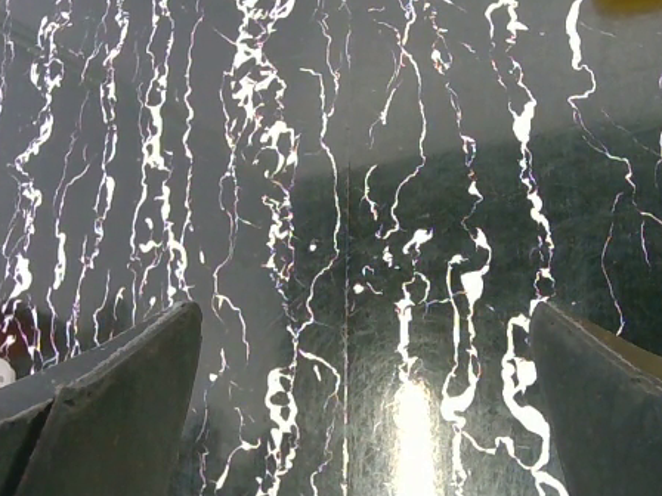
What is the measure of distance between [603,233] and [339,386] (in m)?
0.196

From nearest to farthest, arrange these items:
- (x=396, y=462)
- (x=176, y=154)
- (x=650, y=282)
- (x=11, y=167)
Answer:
1. (x=650, y=282)
2. (x=396, y=462)
3. (x=176, y=154)
4. (x=11, y=167)

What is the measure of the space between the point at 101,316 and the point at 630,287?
0.418 m

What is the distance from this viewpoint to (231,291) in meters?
0.451

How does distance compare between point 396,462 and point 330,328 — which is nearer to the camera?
point 396,462

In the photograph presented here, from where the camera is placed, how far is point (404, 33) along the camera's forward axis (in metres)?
0.420

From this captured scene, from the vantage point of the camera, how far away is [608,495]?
0.100 meters

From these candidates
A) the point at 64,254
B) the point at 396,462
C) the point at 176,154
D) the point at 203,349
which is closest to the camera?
the point at 396,462

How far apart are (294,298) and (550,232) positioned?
0.183 metres

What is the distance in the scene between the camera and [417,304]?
37.7 cm

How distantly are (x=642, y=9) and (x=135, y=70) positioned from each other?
17.00 inches

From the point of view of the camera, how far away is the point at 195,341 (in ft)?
0.497

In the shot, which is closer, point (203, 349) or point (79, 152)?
point (203, 349)

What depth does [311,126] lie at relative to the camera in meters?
0.444

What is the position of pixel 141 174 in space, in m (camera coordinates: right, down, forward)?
(-0.167, -0.065, 0.523)

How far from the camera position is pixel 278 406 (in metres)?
0.413

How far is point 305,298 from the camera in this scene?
419 mm

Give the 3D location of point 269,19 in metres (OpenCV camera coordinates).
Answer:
(-0.051, -0.190, 0.484)

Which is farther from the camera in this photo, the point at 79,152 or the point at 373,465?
the point at 79,152

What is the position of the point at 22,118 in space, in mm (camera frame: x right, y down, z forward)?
(-322, -136, 624)

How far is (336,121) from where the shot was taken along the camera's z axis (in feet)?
1.424

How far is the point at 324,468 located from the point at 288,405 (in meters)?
0.050

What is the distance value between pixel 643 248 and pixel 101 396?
0.309m
